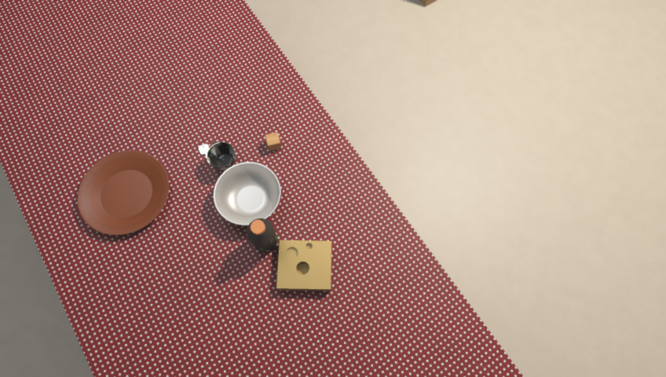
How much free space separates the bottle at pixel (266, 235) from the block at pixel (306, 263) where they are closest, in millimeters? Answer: 7
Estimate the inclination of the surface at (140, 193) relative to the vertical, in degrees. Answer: 90
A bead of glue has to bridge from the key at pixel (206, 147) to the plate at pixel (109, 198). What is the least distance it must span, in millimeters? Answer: 96
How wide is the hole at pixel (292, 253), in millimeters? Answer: 28
